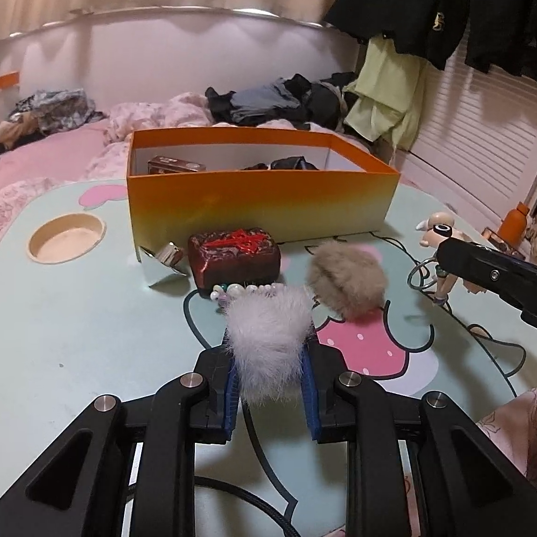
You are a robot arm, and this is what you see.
What width must the gripper clear to close on the tan fur pompom?
around 5.5 cm
Which is closer to where the photo was taken from, the small printed carton or the dark red pouch?
the dark red pouch
The small printed carton seen at (x=175, y=166) is how far from the dark red pouch seen at (x=233, y=254)?
around 12.0 cm
distance camera the tan fur pompom
around 17.2 cm
Out of the orange box and the mint-green table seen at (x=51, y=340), which one is the farther away?
the orange box
